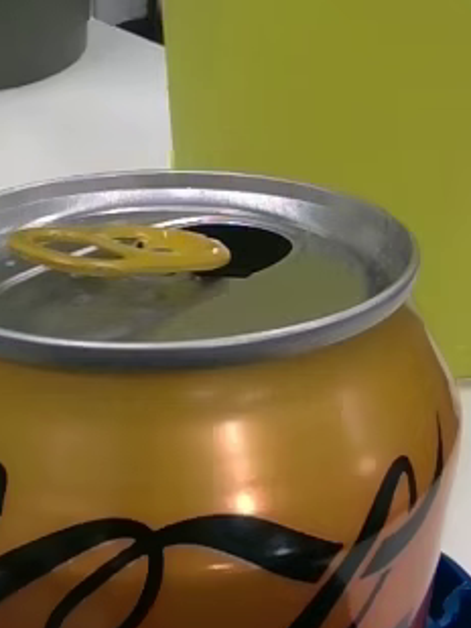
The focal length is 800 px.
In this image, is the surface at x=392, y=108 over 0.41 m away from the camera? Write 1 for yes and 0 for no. 0
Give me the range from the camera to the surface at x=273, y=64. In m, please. 0.219 m.
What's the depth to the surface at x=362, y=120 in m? 0.217 m.
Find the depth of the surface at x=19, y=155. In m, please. 0.392 m.
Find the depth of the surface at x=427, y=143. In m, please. 0.218 m.
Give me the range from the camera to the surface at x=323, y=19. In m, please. 0.202 m.
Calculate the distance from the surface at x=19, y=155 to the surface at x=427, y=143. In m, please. 0.239 m.
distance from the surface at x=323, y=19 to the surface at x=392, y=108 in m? 0.030 m.
